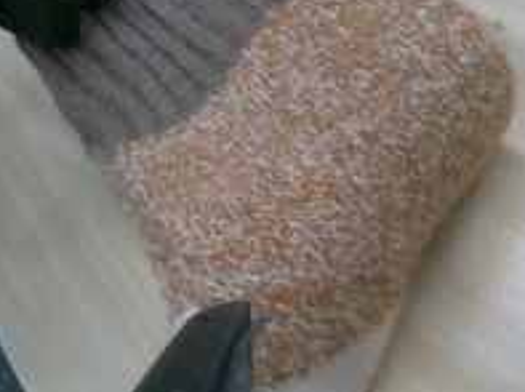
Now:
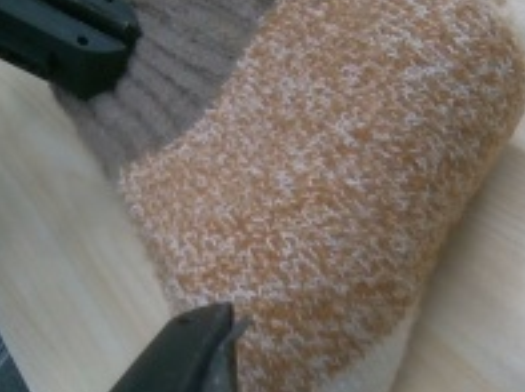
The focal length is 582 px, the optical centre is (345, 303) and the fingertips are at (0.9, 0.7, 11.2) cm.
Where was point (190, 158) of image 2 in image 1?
[195, 144]
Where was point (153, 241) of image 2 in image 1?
[156, 221]
